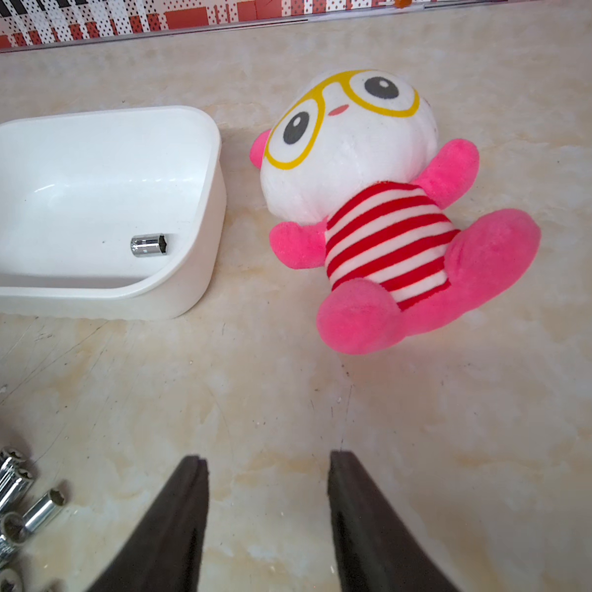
fingertips—the pink plush doll at <354, 179> distance (inches)?
6.3
